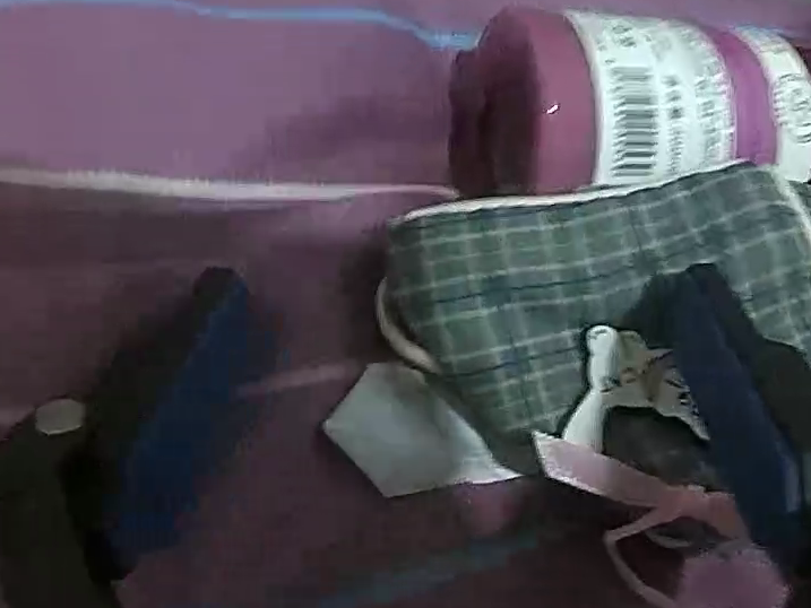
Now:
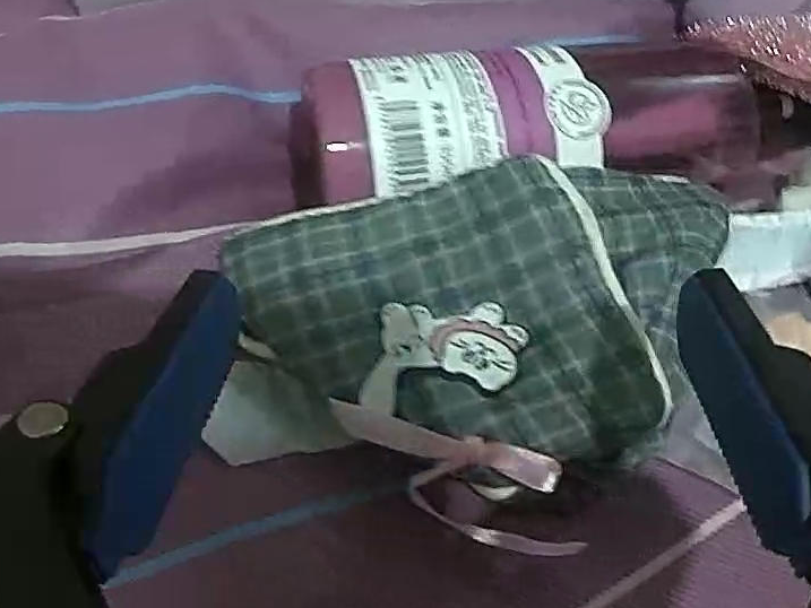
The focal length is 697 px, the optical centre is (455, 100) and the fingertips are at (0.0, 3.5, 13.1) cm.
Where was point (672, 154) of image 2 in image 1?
out of view
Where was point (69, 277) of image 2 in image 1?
[188, 226]
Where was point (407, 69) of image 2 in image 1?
[632, 32]
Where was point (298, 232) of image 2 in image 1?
[493, 228]
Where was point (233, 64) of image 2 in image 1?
out of view
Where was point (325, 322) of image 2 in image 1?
[520, 343]
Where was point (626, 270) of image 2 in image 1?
out of view
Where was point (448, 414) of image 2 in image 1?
[659, 462]
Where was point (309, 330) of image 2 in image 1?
[501, 351]
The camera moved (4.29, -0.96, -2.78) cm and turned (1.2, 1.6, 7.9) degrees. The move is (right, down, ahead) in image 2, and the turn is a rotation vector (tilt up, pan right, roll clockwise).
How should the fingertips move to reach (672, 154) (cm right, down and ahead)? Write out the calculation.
In image 1: out of view, so can't triangulate
Depth ~ 18.5 cm
Right of the camera ~ 6.0 cm
Down from the camera ~ 1.5 cm
Offset = (right, down, depth) - fingertips = (6.0, 1.5, 18.5) - (0.0, 3.5, 13.1) = (6.0, -2.0, 5.4) cm
If I closed now, would that point be between the fingertips? no
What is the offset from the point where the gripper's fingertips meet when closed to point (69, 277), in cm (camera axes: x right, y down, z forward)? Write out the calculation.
In image 1: (188, 226)
Lens distortion: too large to triangulate
Depth ~ 14.1 cm
Right of the camera ~ -9.0 cm
Down from the camera ~ 4.1 cm
Offset = (right, down, depth) - fingertips = (-9.0, 4.1, 14.1) - (0.0, 3.5, 13.1) = (-9.0, 0.6, 1.0) cm
If I closed now, would that point be between the fingertips? no
